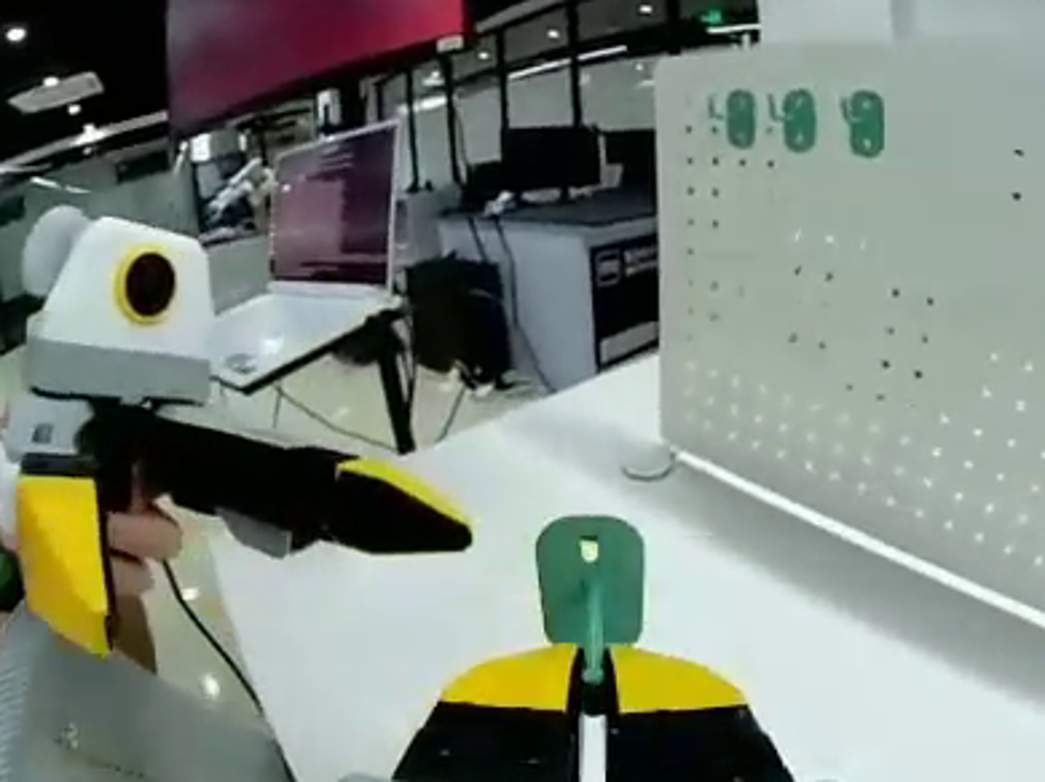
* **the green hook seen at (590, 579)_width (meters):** 0.025
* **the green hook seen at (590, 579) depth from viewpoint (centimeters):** 12.6
